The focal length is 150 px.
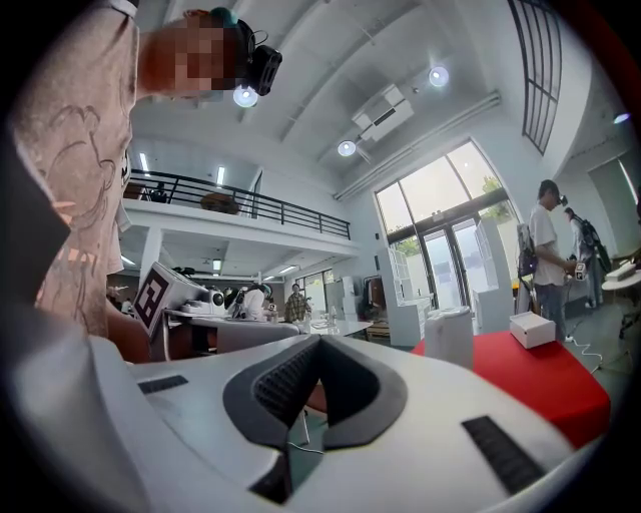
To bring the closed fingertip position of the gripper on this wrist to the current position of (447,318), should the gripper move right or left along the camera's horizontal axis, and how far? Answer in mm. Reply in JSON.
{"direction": "right", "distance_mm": 310}

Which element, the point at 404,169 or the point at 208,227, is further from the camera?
the point at 404,169

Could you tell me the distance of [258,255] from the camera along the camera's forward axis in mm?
3523

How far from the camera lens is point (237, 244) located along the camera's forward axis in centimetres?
277.4

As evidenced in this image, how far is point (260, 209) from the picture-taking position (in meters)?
3.08

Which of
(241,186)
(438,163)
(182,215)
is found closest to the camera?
(182,215)

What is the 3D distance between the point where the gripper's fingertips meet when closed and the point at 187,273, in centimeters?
251.1

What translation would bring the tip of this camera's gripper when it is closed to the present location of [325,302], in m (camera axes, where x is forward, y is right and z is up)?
(4.906, 0.151, -1.557)

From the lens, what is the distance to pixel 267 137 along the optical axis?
11.031 ft

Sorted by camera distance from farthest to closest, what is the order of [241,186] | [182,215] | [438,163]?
[241,186] > [438,163] > [182,215]

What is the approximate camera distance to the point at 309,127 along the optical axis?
3148 mm

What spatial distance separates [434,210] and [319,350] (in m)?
4.05

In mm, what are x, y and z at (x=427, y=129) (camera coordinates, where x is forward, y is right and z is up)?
(2510, 2526, 2978)

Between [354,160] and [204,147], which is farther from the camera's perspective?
[354,160]

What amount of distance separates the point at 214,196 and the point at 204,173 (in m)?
1.88

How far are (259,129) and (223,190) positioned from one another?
1926 mm

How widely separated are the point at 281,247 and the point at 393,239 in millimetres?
2726

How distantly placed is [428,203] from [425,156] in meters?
1.21

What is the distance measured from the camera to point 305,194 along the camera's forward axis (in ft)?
12.75

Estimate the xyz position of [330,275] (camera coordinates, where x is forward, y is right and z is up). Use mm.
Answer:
(5010, 309, -673)

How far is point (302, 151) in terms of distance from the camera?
12.457 ft

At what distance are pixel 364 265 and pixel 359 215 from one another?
1.44 meters

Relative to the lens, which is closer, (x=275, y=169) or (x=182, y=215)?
(x=182, y=215)

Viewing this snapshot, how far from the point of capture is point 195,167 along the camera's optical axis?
307.4 cm

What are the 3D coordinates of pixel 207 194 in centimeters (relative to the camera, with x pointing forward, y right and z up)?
(241.2, -219.0, 116.7)

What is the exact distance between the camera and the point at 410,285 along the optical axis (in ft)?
8.73

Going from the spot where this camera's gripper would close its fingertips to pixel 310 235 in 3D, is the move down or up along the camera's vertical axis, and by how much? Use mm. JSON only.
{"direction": "up", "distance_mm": 484}
